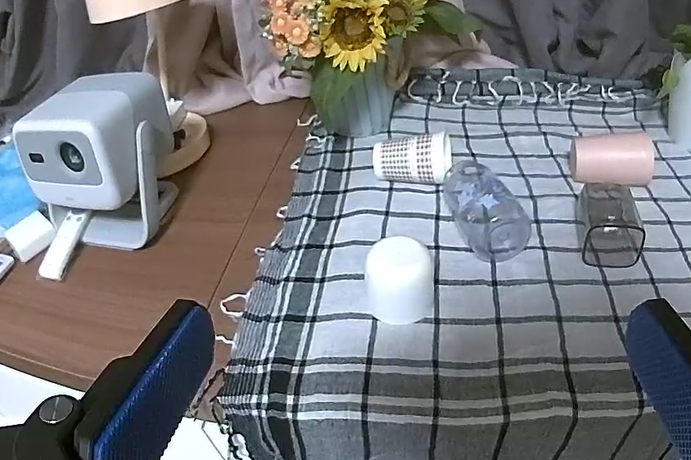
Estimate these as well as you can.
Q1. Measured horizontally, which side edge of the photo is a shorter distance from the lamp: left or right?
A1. left

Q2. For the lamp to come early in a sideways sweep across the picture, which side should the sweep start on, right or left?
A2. left

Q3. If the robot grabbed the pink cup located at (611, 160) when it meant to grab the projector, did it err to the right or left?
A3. right

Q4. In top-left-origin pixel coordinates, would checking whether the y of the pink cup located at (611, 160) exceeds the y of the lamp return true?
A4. yes

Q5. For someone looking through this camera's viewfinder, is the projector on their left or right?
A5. left

